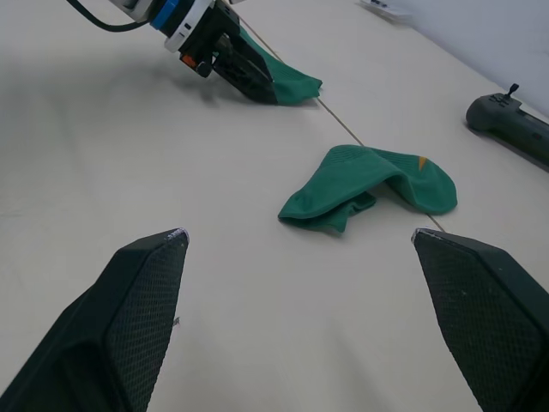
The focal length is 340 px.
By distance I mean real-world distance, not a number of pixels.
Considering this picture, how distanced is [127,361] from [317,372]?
0.14m

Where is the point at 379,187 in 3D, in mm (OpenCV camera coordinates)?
(94, -14, 299)

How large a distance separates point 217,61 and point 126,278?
303 mm

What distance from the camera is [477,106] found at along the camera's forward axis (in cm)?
42.3

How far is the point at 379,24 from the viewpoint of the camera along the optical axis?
0.67 meters

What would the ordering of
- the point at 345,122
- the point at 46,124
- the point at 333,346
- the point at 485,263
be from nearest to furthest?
1. the point at 485,263
2. the point at 333,346
3. the point at 46,124
4. the point at 345,122

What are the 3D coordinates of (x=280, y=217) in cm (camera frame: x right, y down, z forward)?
(0.5, 1.0, 24.6)

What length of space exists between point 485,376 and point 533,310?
20mm

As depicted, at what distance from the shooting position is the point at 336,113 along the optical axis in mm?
381

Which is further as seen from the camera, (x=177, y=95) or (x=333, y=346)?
(x=177, y=95)

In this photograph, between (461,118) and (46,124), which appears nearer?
(46,124)

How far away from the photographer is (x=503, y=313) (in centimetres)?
6.3

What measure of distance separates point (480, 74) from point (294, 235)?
24.93 inches

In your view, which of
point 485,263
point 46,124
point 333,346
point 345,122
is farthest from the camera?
point 345,122

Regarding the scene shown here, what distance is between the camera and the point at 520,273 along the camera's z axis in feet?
0.22

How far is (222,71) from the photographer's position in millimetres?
334

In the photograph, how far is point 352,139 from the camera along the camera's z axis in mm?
350

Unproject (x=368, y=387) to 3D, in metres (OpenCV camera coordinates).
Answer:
(0.049, 0.096, 0.173)

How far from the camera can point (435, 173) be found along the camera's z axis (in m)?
0.32

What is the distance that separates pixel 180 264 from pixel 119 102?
26.2cm

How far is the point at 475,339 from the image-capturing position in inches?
2.83

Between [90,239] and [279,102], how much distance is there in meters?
0.24
